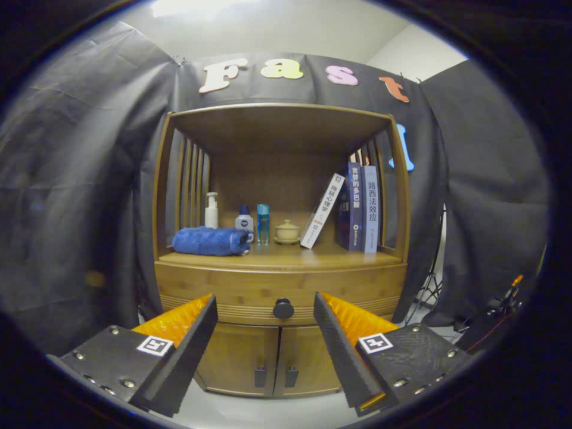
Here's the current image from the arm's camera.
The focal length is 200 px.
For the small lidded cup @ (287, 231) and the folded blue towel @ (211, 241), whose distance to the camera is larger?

The small lidded cup

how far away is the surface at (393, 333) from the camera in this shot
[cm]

~6.9 centimeters

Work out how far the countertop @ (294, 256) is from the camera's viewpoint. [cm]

~44.2 centimeters

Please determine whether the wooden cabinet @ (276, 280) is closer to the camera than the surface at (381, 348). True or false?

False

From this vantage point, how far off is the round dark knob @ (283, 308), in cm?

~29.4 centimeters

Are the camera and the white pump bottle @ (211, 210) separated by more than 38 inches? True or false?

False

